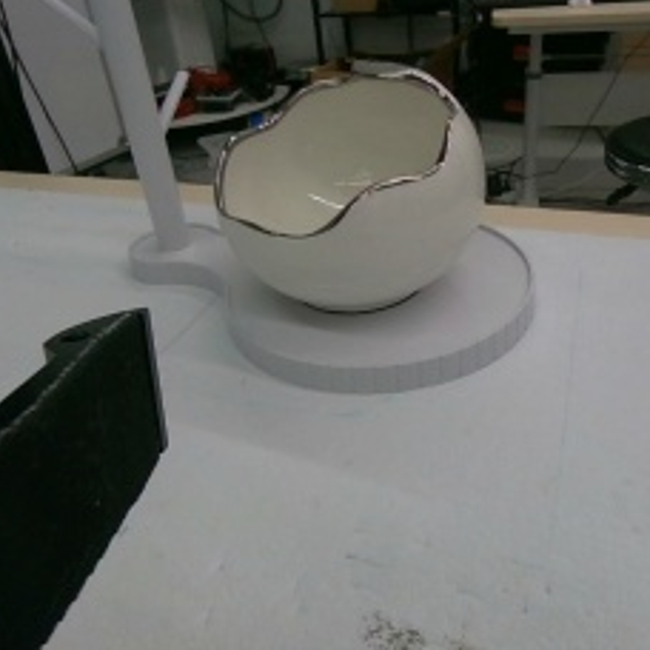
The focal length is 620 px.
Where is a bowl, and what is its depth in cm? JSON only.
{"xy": [397, 203], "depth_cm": 25.7}
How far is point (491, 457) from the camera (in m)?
0.244
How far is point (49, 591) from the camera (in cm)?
6.6
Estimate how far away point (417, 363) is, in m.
0.278
